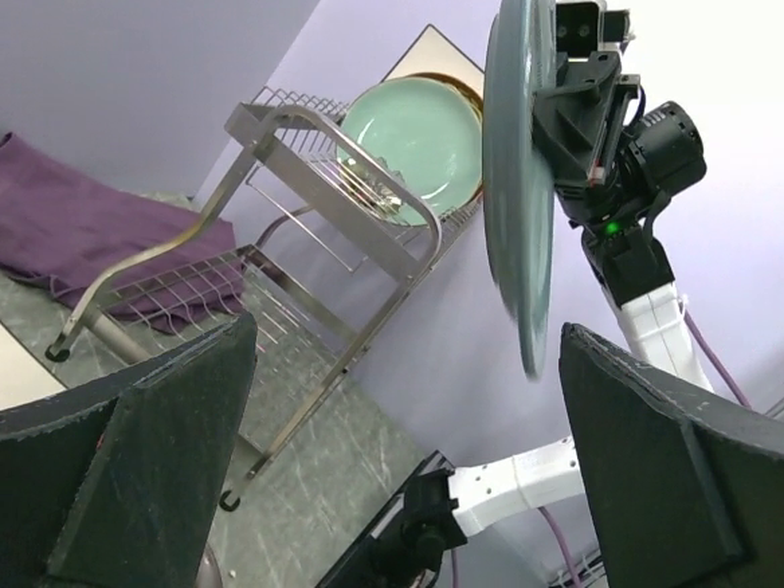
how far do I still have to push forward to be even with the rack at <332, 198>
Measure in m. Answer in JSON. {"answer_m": 0.285}
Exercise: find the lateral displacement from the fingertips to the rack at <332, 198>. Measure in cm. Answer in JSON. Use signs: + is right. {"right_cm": -8.8}
